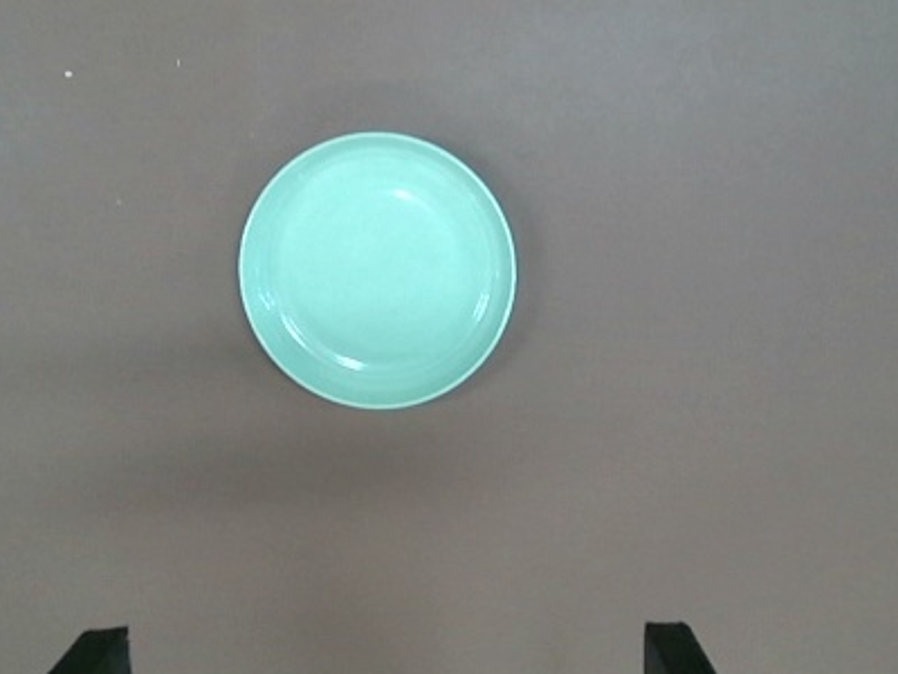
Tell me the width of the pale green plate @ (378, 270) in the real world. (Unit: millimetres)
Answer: 199 millimetres
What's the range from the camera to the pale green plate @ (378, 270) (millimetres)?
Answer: 641 millimetres
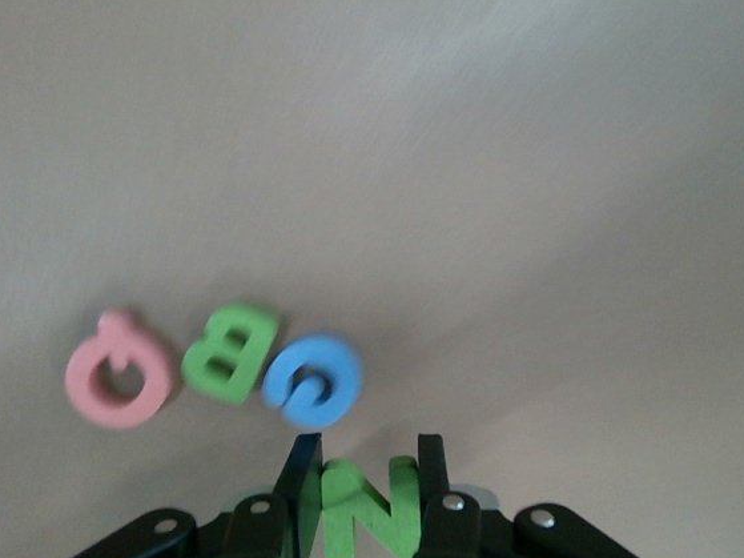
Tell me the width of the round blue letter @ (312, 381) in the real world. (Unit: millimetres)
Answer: 32 millimetres
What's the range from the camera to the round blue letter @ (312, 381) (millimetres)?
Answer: 180 millimetres
